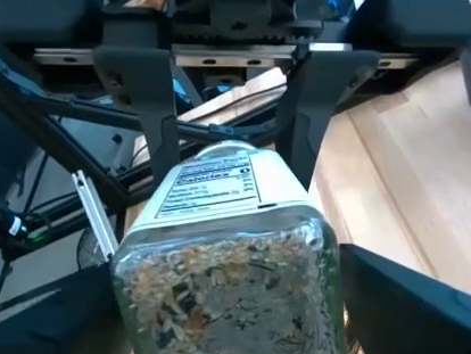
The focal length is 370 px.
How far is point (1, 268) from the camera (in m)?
2.417
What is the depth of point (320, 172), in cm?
46.8
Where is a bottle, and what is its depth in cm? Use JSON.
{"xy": [228, 272], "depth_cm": 7.1}
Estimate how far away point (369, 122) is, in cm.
47.7
